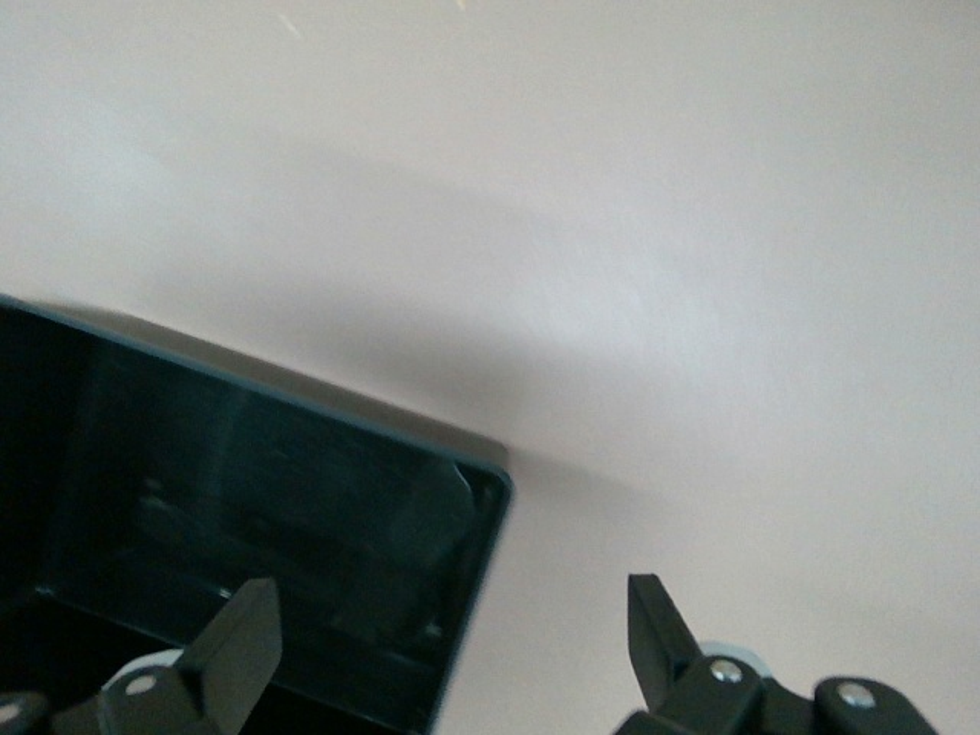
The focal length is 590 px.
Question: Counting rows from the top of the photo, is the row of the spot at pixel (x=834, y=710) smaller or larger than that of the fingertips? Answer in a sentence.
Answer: The row number is larger for the spot at pixel (x=834, y=710).

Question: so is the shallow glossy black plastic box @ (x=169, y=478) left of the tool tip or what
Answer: Yes.

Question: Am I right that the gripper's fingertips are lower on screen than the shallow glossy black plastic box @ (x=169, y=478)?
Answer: Yes.

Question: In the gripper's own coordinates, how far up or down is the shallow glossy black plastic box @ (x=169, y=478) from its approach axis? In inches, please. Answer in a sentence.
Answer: Move 2.0 inches down.

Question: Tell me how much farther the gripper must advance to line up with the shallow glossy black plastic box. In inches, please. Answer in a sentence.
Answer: That'd be 10.6 inches.

